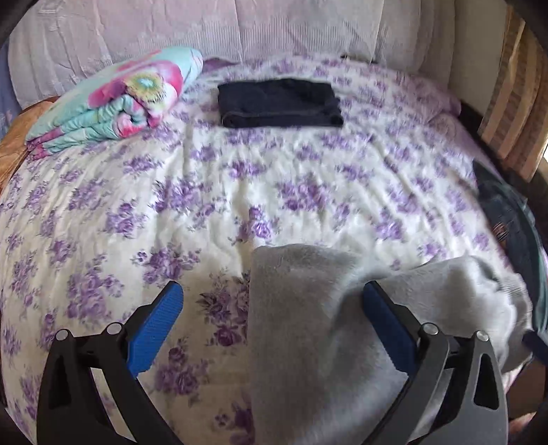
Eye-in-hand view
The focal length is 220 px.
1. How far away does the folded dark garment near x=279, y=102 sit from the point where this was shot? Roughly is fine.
Approx. 40 centimetres
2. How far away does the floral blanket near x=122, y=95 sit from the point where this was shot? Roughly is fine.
Approx. 27 centimetres
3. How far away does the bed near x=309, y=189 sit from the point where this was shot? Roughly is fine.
Approx. 27 centimetres
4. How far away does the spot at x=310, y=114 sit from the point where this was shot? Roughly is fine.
Approx. 39 centimetres
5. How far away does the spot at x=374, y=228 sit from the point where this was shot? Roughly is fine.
Approx. 24 centimetres
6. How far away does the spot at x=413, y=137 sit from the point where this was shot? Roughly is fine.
Approx. 46 centimetres
